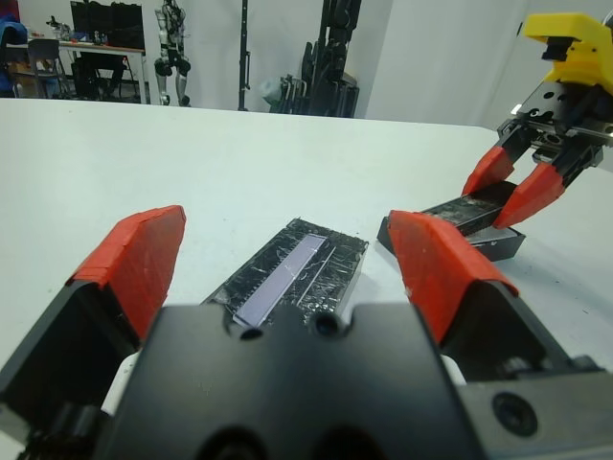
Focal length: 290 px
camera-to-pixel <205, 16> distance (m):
2.2
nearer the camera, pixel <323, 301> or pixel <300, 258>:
pixel <323, 301>
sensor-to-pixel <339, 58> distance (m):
1.6
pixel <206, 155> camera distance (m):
0.3
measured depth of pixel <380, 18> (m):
2.2
